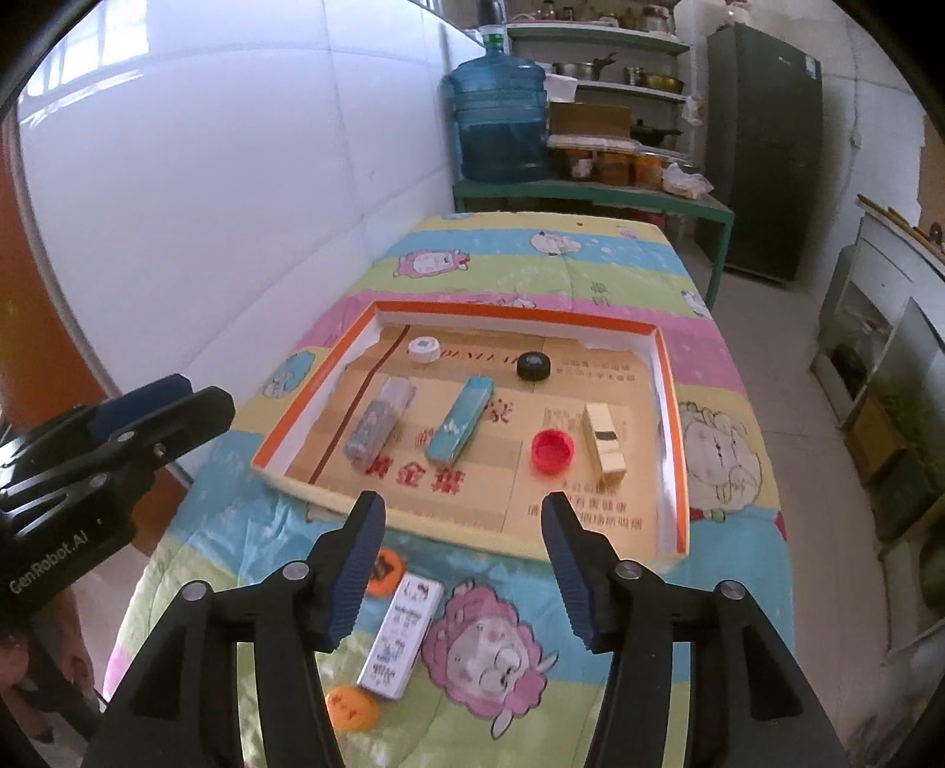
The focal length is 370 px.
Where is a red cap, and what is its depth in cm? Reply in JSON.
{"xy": [553, 446], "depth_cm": 25.5}
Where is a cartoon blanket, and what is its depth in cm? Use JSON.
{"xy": [503, 686], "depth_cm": 15.3}
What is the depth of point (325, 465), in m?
0.270
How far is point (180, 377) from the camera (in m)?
0.138
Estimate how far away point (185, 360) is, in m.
0.263
